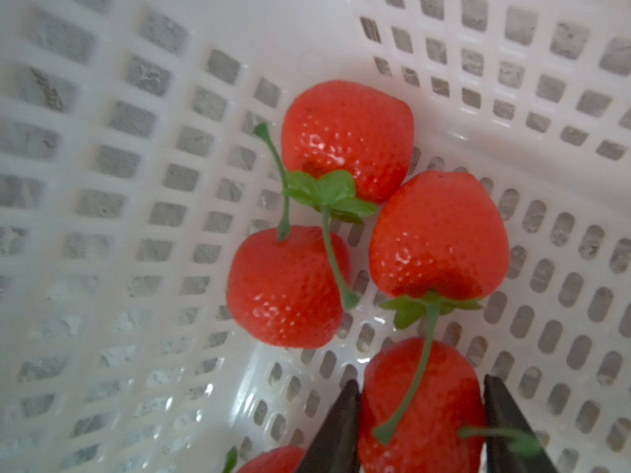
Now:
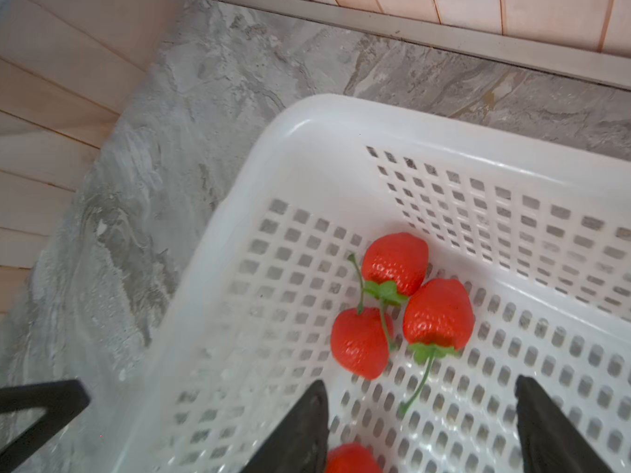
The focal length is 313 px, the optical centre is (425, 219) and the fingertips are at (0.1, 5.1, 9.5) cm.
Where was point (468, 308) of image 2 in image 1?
[495, 227]
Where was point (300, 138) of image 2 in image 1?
out of view
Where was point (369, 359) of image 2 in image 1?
[307, 321]
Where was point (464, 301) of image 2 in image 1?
[487, 214]
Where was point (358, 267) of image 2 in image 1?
[276, 147]
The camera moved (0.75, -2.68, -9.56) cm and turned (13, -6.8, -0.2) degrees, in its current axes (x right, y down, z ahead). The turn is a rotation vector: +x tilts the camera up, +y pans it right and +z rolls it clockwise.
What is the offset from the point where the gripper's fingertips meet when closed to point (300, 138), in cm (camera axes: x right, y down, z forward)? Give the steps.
Match in image 1: out of view, so can't triangulate
Depth by eye ≈ 14.3 cm
Right of the camera ≈ -5.7 cm
Down from the camera ≈ -3.4 cm
Offset = (right, down, depth) − fingertips = (-5.7, -3.4, 14.3) − (0.1, 5.1, 9.5) = (-5.8, -8.5, 4.8) cm
Would the fingertips close on that exact spot? no
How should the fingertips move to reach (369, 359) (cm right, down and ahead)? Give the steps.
Match in image 1: (307, 321)
Lens distortion: small, but non-square pixels can throw off triangulation
Depth by eye ≈ 18.5 cm
Right of the camera ≈ -3.3 cm
Down from the camera ≈ 7.7 cm
Offset = (right, down, depth) − fingertips = (-3.3, 7.7, 18.5) − (0.1, 5.1, 9.5) = (-3.4, 2.6, 9.0) cm
Would the fingertips close on that exact spot? no
